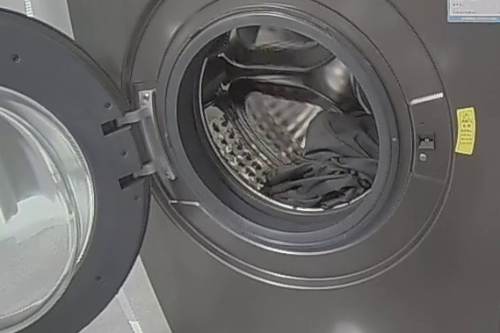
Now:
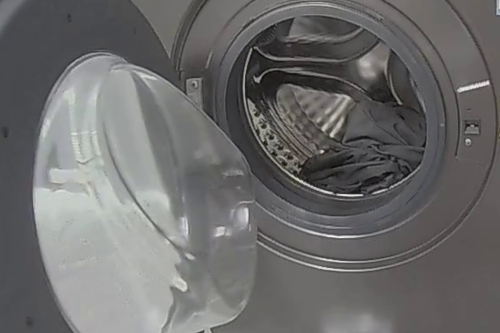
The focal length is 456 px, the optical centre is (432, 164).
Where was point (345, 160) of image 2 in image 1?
[305, 173]
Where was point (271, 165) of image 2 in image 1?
[229, 178]
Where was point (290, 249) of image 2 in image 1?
[247, 265]
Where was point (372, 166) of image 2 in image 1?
[331, 180]
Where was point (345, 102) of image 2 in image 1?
[315, 111]
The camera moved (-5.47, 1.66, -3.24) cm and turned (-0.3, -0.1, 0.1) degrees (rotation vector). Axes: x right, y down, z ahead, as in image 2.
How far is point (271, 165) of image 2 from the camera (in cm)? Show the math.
In image 1: (229, 178)
Lens distortion: too large to triangulate
Depth by eye ≈ 69.3 cm
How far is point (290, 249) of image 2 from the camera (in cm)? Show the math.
In image 1: (247, 265)
Lens distortion: too large to triangulate
Depth by eye ≈ 67.5 cm
